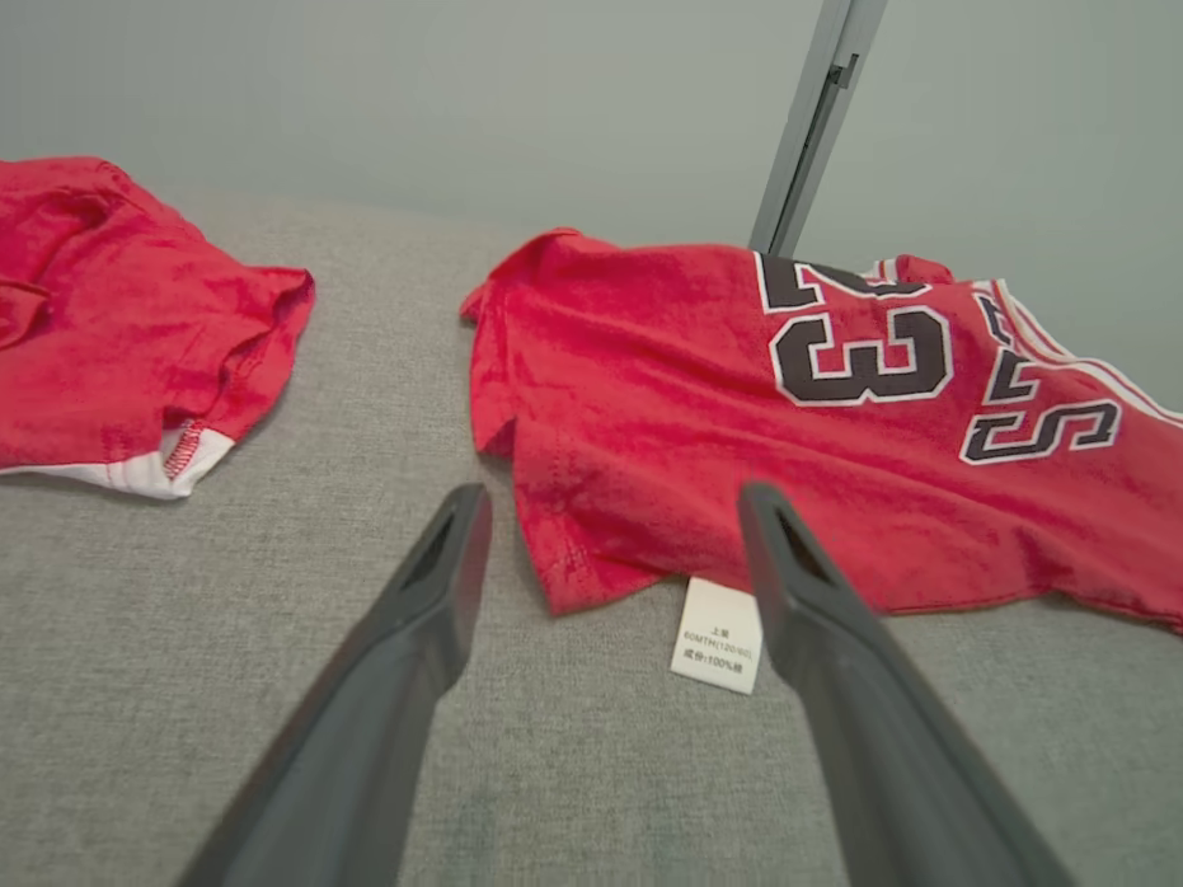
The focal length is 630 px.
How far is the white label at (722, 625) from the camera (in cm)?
19.2
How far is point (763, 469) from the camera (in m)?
0.24
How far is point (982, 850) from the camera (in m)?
0.05
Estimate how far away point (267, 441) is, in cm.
22.0
